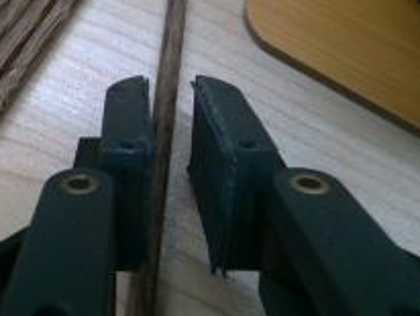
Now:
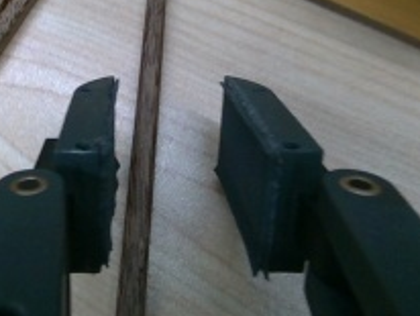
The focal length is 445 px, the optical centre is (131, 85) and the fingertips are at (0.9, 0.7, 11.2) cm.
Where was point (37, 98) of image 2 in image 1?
[24, 187]
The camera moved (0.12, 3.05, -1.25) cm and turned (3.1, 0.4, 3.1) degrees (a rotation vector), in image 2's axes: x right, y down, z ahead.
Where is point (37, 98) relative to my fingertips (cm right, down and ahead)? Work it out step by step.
In image 1: (24, 187)
Lens distortion: small
With the camera's turn undone = (24, 187) rotated by (-3.1, -0.4, -3.1) degrees = (26, 219)
Disparity in y = 219 - 98 = 121 px
Pixels from centre = 219 - 85 = 134 px
Depth = (focal length · move down - pixels from centre · move ahead) / disparity = (445 · 3.05 - 134 · (-1.25)) / 121 = (1357.25 - (-167.5)) / 121 = 1524.75 / 121 = 12.6 cm
Right of the camera = (x - centre x) · depth / focal length = (37 - 131) · 12.6 / 445 = -2.7 cm
Down from the camera = (y - centre y) · depth / focal length = (98 - 85) · 12.6 / 445 = 0.4 cm
From the fingertips = (right, down, depth) - fingertips = (-2.7, 0.4, 12.6) - (0.9, 0.7, 11.2) = (-3.6, -0.3, 1.4) cm
Between the fingers? maybe
